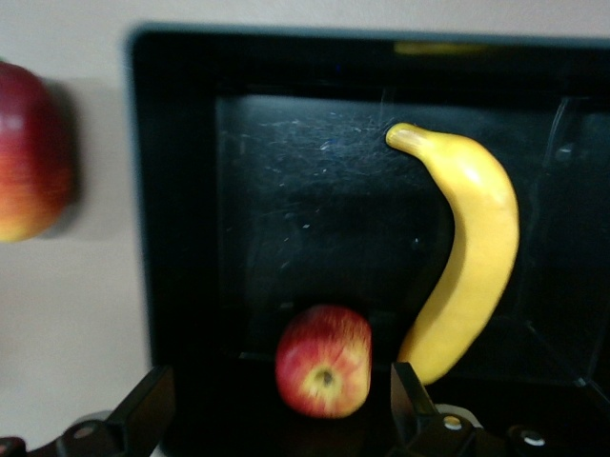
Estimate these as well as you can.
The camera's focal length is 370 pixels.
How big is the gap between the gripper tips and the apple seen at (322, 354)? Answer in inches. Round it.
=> 3in
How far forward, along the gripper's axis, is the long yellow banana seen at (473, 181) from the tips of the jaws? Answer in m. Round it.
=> 0.07m
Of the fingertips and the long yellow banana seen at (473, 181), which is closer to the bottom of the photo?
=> the fingertips
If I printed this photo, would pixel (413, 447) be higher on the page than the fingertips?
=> no
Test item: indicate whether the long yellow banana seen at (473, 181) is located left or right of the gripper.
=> right
